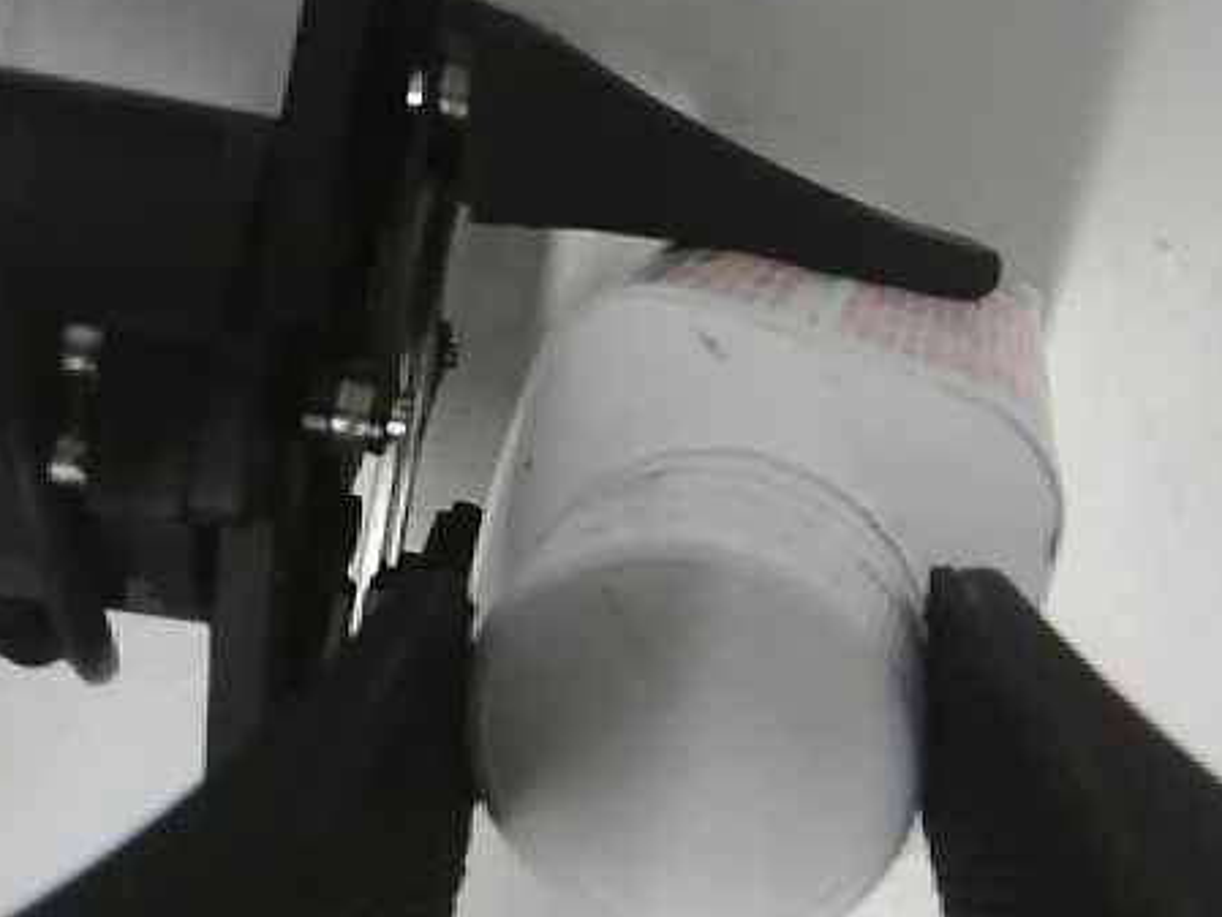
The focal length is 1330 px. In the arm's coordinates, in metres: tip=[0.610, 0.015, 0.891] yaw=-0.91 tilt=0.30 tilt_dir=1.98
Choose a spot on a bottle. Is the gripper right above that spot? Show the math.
Bottle: pixel (755, 442)
Where the gripper would land: (703, 670)
Gap right in the image ≈ 0.000 m
Gap up in the image ≈ 0.014 m
Image right, in the arm's axes = (cos(yaw), sin(yaw)) = (cos(-0.91), sin(-0.91)) = (0.614, -0.790)
Image up, in the arm's axes = (-sin(yaw), cos(yaw)) = (0.790, 0.614)
Move = gap right × image right + gap up × image up = 0.000 × (0.614, -0.790) + 0.014 × (0.790, 0.614) = (0.011, 0.009) m
Goal = tip + move = (0.610, 0.015) + (0.011, 0.009) = (0.621, 0.024) m
Length of the move = √(0.011² + 0.009²) = 0.014 m
Lined up (within 0.02 m)? 0.014 < 0.02, so yes
